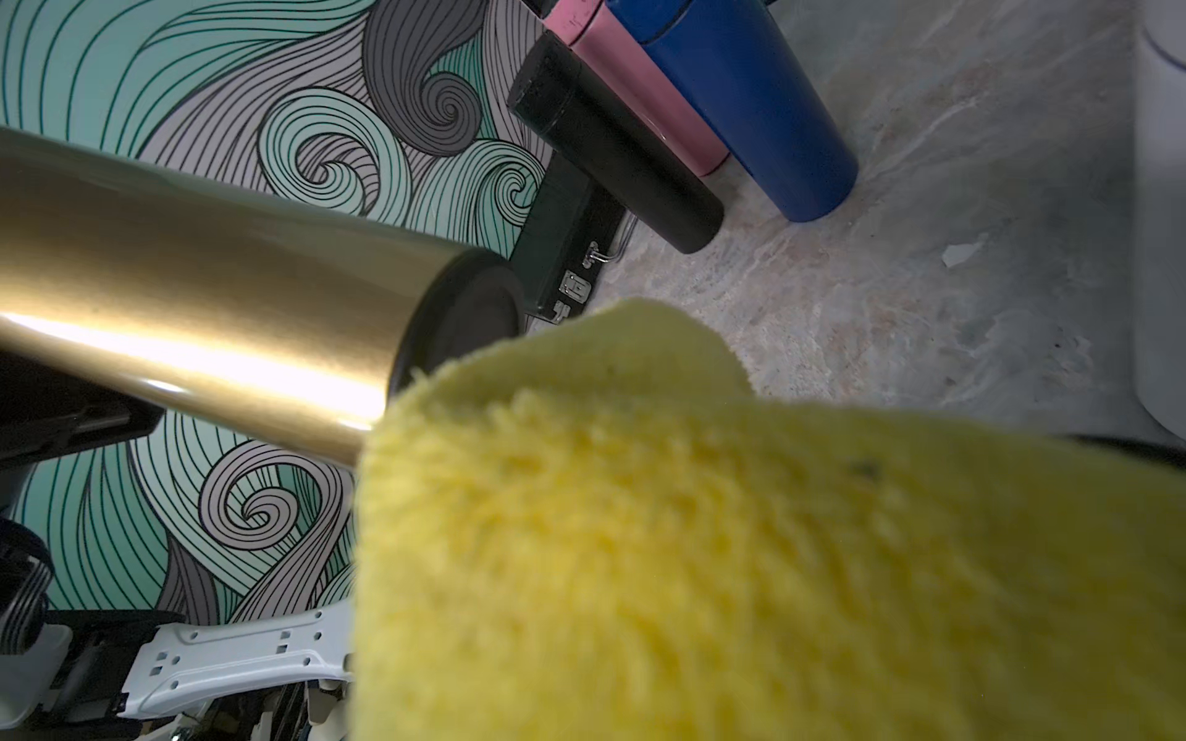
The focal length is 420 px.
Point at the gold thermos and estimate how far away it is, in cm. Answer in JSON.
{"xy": [193, 320], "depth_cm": 10.0}
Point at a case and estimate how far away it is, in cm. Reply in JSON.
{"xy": [564, 237], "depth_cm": 56.6}
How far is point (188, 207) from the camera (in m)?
0.109
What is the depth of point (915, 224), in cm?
29.0
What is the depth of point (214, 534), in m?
0.578
